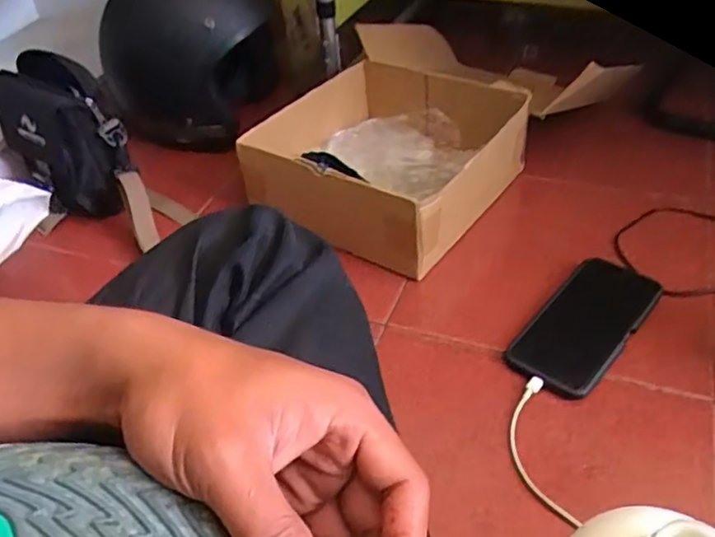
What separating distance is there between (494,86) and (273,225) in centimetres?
47.5

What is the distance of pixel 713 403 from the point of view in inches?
20.57

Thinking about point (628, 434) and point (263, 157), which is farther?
point (263, 157)

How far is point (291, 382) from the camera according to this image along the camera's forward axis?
0.739 ft

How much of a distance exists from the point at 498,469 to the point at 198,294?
0.307m

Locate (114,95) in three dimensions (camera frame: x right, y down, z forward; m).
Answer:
(-0.365, -0.259, 0.931)

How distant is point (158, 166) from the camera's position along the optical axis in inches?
35.39

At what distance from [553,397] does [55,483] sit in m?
0.433

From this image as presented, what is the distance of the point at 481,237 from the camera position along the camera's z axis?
2.373ft

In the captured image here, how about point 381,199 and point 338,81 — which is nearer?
point 381,199

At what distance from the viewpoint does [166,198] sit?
2.785 ft

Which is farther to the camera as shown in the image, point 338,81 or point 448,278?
point 338,81

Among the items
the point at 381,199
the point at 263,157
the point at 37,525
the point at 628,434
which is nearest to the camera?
the point at 37,525

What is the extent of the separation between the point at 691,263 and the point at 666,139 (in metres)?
0.205

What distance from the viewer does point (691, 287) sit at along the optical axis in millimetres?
607

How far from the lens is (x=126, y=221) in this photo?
0.789 meters

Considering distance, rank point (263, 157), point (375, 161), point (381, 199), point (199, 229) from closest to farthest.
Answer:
point (199, 229) < point (381, 199) < point (263, 157) < point (375, 161)

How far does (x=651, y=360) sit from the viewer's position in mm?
552

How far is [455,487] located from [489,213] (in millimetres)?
349

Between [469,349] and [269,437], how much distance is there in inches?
15.65

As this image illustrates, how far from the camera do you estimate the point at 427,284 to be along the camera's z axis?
0.654m

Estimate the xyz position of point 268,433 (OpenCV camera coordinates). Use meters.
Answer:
(-0.030, 0.055, 0.208)

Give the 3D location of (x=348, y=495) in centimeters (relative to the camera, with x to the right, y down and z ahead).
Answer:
(-0.3, 8.6, 23.4)
